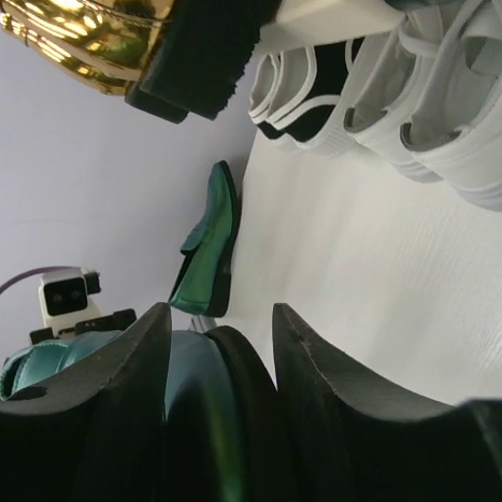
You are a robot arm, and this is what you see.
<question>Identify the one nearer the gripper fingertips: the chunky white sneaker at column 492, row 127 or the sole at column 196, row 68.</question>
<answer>The sole</answer>
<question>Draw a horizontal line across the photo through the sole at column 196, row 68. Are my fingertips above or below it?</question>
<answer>Below</answer>
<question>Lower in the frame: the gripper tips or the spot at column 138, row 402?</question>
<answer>The spot at column 138, row 402</answer>
